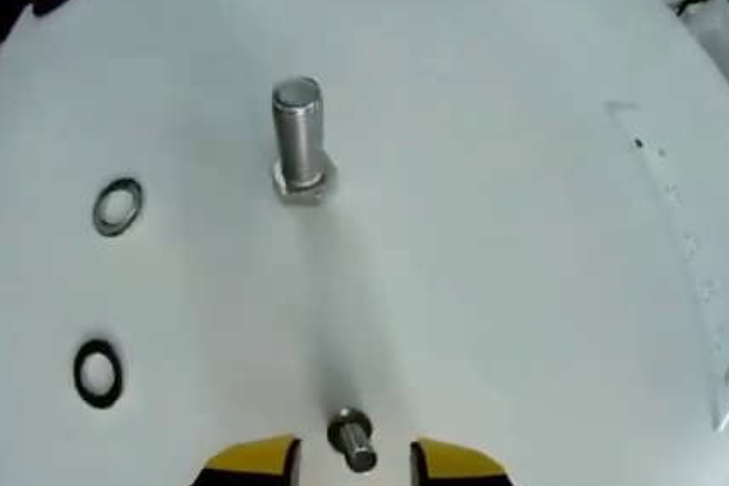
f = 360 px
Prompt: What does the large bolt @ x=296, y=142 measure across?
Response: 1.9 cm

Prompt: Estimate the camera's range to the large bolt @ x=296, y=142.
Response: 13.4 cm

